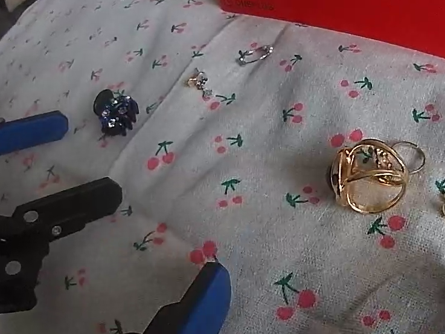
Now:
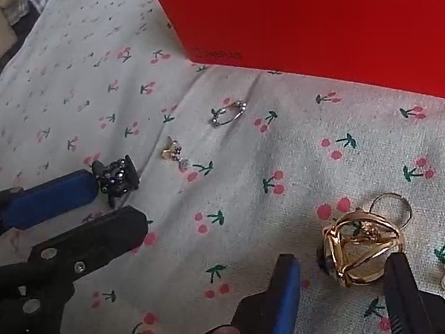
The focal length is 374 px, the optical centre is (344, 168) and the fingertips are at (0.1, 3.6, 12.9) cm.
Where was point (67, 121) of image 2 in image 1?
[92, 54]
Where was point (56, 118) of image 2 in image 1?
[80, 52]
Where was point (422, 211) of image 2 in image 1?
[427, 148]
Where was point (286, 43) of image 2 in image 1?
out of view
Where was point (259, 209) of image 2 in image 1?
[277, 135]
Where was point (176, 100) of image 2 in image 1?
[206, 40]
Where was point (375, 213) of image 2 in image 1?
[386, 144]
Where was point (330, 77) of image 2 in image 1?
[352, 33]
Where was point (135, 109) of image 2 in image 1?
[164, 45]
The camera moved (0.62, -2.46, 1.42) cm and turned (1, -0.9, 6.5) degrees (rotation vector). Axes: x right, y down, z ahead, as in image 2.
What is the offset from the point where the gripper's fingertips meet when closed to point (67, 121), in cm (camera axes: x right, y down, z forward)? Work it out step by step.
In image 1: (92, 54)
Lens distortion: too large to triangulate
Depth ≈ 20.3 cm
Right of the camera ≈ -19.0 cm
Down from the camera ≈ -3.3 cm
Offset = (right, down, depth) − fingertips = (-19.0, -3.3, 20.3) − (0.1, 3.6, 12.9) = (-19.1, -6.9, 7.4) cm
Between the fingers? no
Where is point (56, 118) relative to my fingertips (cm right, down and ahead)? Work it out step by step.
In image 1: (80, 52)
Lens distortion: too large to triangulate
Depth ≈ 20.9 cm
Right of the camera ≈ -20.8 cm
Down from the camera ≈ -3.6 cm
Offset = (right, down, depth) − fingertips = (-20.8, -3.6, 20.9) − (0.1, 3.6, 12.9) = (-20.9, -7.2, 8.0) cm
Between the fingers? no
